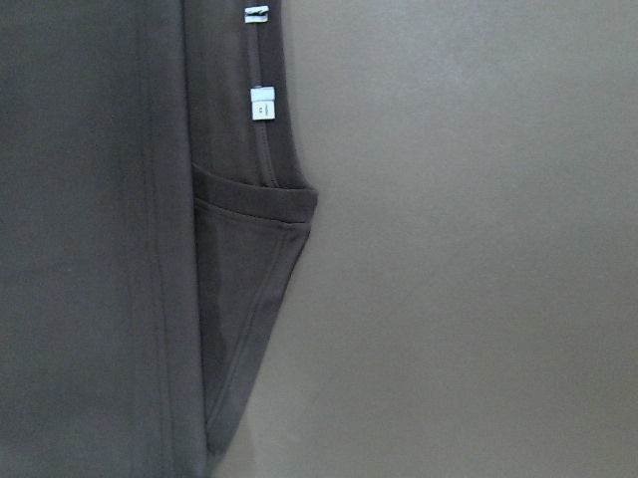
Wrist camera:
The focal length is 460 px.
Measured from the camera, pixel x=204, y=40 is 27.0 cm away.
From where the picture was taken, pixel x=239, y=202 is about 25.5 cm away.
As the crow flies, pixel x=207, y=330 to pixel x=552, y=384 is 17.8 cm.
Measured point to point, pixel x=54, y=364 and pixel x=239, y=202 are 13.9 cm apart.
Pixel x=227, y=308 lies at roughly 25.0 cm from the camera.
